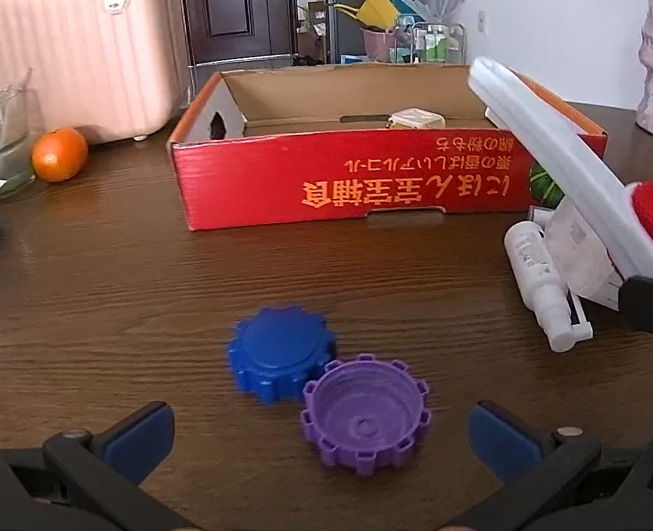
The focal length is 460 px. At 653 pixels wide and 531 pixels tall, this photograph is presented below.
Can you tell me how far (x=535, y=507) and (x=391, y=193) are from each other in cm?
28.1

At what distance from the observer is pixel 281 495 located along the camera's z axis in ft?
0.572

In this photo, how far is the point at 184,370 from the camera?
23.2 cm

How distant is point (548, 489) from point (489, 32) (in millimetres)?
1939

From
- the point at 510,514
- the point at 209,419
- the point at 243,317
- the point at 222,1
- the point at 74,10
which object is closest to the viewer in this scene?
the point at 510,514

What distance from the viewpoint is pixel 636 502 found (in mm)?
57

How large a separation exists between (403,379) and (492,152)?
19.3 centimetres

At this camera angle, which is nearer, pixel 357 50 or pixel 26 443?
pixel 26 443

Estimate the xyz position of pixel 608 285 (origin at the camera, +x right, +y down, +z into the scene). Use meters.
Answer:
(0.148, 0.008, 0.212)

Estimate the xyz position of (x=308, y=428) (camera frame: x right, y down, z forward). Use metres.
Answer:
(-0.007, 0.067, 0.183)

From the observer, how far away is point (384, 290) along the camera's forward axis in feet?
0.912

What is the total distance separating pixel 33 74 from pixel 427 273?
0.479 m

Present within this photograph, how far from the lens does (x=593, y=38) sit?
97.8cm

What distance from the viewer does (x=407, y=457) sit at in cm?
18.7

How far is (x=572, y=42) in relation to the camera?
3.535 feet

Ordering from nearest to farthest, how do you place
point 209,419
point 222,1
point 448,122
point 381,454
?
point 381,454 → point 209,419 → point 448,122 → point 222,1

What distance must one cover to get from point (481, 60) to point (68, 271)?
0.307 meters

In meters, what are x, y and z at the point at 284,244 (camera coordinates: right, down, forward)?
(-0.029, -0.015, 0.320)

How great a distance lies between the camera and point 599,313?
0.252 metres

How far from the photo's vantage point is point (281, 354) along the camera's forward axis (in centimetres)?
21.6

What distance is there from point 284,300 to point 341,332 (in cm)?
4.3

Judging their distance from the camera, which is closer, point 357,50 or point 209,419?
point 209,419

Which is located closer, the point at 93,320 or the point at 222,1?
the point at 93,320
